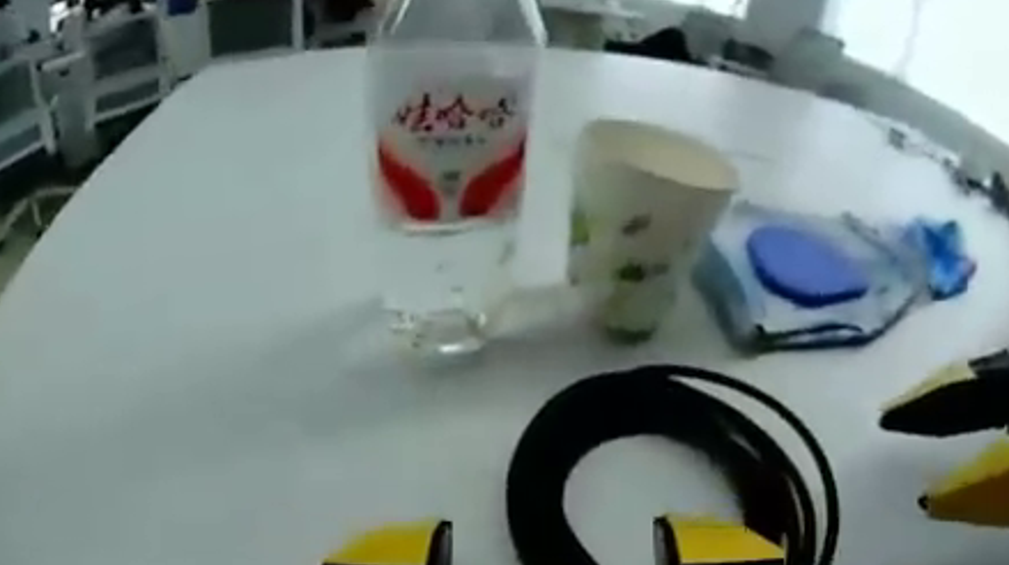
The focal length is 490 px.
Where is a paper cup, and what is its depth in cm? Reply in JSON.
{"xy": [651, 187], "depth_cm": 16.6}
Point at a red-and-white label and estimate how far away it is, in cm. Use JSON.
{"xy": [451, 134], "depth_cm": 13.3}
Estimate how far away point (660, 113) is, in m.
0.559
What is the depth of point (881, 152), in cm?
74.4
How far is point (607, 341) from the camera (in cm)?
21.5
